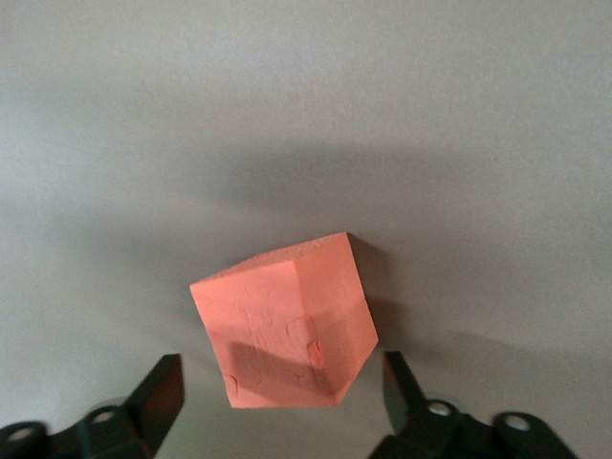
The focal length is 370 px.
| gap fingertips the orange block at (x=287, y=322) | 36mm |
